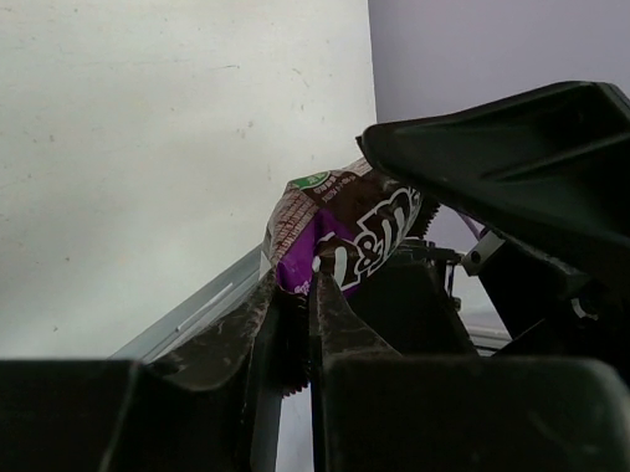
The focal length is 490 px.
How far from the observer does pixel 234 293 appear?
16.56 inches

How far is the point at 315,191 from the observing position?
6.15 inches

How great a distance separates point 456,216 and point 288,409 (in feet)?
1.427

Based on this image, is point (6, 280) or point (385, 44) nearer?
point (6, 280)

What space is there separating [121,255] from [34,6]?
0.468 feet

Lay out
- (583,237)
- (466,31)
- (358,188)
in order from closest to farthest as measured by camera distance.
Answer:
(583,237) < (358,188) < (466,31)

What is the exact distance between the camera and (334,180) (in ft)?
0.532

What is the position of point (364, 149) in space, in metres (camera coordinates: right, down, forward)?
(0.014, -0.025, 0.140)

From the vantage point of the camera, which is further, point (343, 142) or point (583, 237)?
point (343, 142)

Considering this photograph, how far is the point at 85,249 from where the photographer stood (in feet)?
0.914

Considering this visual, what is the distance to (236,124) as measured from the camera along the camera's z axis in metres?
0.405

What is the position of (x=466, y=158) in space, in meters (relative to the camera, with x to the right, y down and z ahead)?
(0.044, -0.022, 0.140)

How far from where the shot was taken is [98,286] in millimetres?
289

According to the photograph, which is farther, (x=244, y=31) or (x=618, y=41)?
(x=618, y=41)

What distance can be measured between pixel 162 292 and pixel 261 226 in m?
0.134

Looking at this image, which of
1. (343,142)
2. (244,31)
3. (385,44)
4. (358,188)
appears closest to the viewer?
(358,188)

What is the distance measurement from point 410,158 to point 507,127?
0.040 metres

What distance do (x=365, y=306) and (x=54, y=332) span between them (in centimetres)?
17.5

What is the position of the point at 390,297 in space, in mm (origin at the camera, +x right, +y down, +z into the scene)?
(32, 26, 209)

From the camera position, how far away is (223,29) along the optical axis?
0.379 m

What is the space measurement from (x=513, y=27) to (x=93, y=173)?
0.596 m

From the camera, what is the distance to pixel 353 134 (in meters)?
0.639

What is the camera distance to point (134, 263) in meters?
0.313
